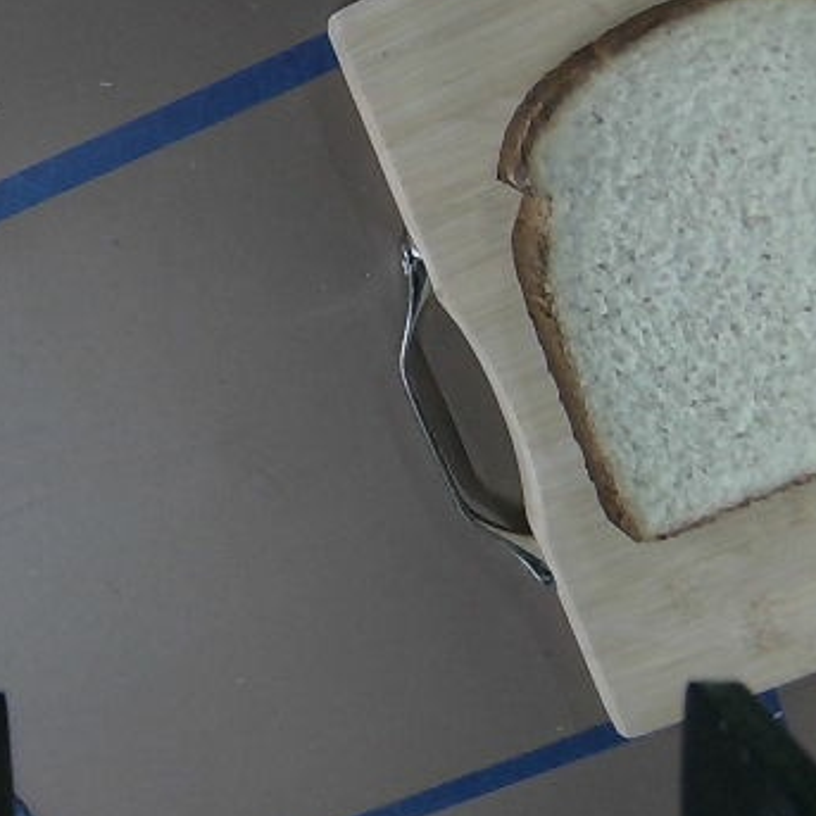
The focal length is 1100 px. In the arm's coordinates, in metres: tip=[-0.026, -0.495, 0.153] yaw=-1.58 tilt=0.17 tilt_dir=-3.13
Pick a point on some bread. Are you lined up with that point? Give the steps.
Bread: at (741, 277)
Going straight down, the gripper lands at: (297, 367)
Error right in the image ~ 0.114 m
Error up in the image ~ 0.031 m
Image right, in the arm's axes = (cos(yaw), sin(yaw)) = (cos(-1.58), sin(-1.58)) = (-0.009, -1.000)
Image up, in the arm's axes = (-sin(yaw), cos(yaw)) = (1.000, -0.009)
Move = error right * image right + error up * image up = 0.114 * (-0.009, -1.000) + 0.031 * (1.000, -0.009) = (0.030, -0.114) m
Goal = tip + move = (-0.026, -0.495) + (0.030, -0.114) = (0.004, -0.609) m
Length of the move = sqrt(0.030**2 + (-0.114)**2) = 0.118 m
Lined up (within 0.02 m)? 0.118 >= 0.02, so no
